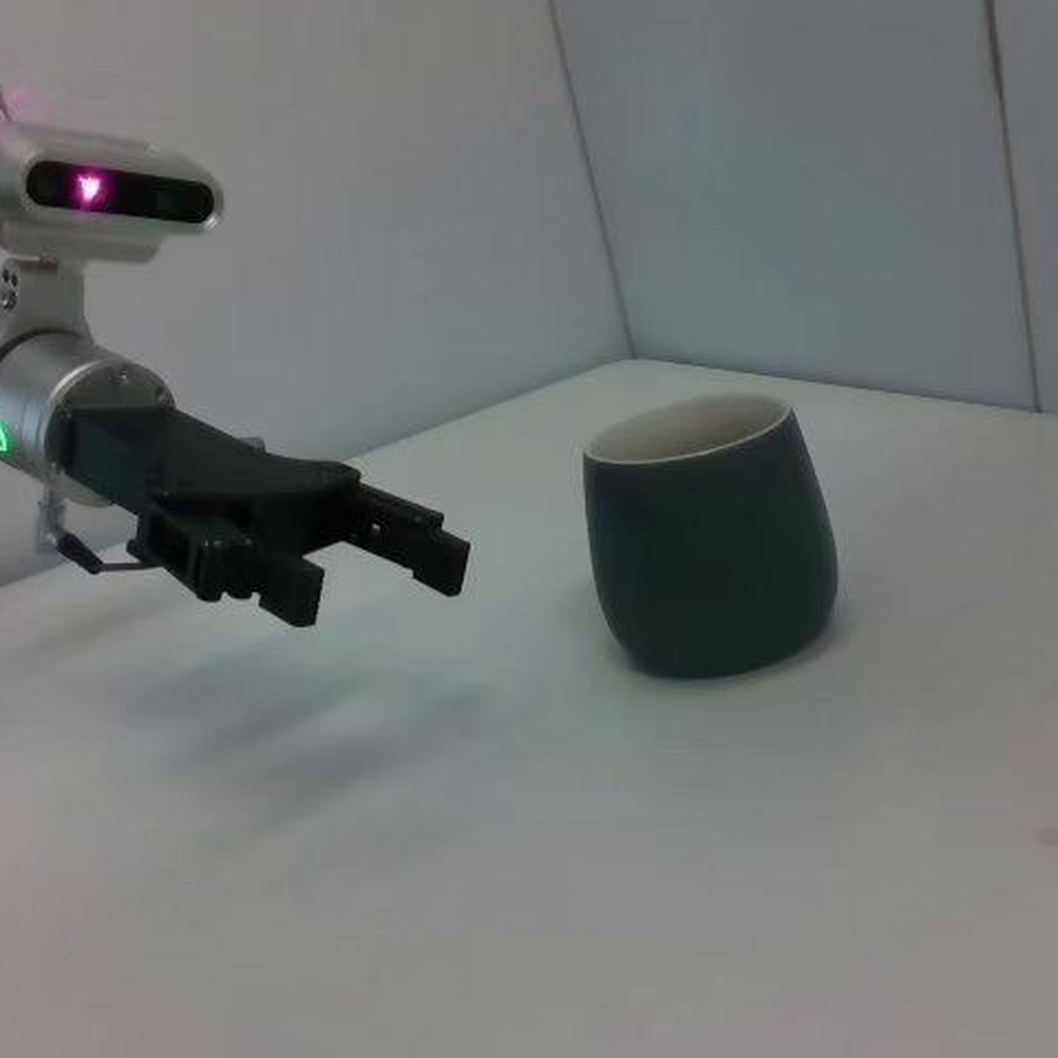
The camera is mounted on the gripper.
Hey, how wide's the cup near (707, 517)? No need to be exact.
9 cm
